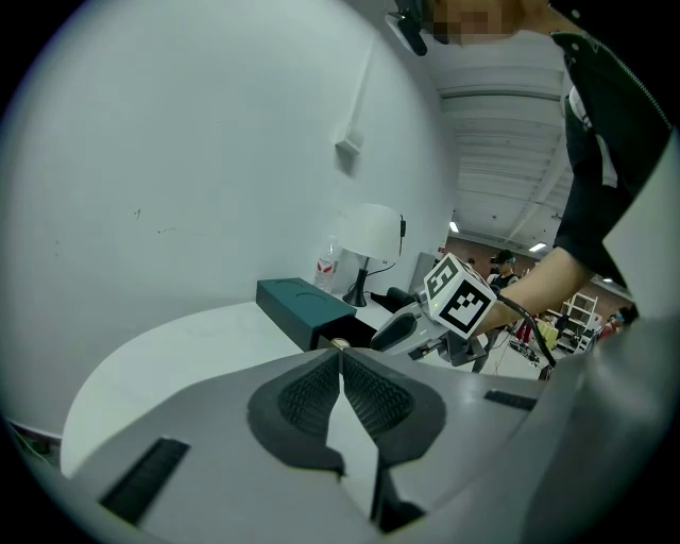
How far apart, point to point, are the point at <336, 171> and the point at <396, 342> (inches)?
From the point at <336, 171> to the point at <396, 342> it is 20.8 inches.
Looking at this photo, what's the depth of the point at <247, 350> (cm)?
The point at <247, 350> is at a depth of 26.2 centimeters.
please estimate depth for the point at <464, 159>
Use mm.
Measured from the camera, the point at <464, 159> is 1650 millimeters away.
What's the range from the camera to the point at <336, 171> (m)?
Measured from the camera, the point at <336, 171> is 0.492 meters away.
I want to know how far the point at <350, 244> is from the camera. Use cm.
The z-distance from the camera to the point at <350, 244> is 50.8 centimeters.
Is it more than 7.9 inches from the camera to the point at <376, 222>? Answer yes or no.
yes
